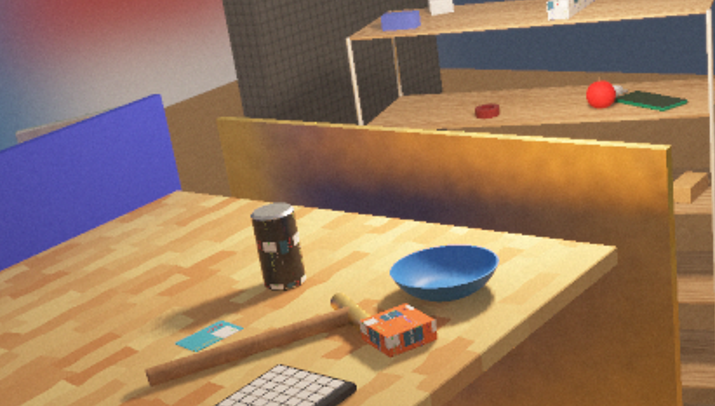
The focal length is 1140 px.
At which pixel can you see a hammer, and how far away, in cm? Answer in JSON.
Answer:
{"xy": [261, 342], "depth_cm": 152.2}

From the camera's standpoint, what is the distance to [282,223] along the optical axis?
1695mm

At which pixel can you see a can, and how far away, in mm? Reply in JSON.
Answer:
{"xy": [279, 246], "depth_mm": 1703}

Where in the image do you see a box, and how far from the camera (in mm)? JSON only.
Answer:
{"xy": [399, 330], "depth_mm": 1469}

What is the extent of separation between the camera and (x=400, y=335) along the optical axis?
146.3 centimetres

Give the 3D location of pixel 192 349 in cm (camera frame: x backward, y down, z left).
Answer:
(-157.6, 20.4, 23.0)

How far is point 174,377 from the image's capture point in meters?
1.485

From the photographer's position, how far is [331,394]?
136.2 cm

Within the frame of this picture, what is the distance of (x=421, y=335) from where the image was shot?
4.851ft

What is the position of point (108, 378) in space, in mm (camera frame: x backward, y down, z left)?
(-1528, 238, 337)

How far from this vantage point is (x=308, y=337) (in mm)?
1552

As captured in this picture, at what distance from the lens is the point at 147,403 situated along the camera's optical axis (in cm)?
144.3

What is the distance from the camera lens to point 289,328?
5.048ft
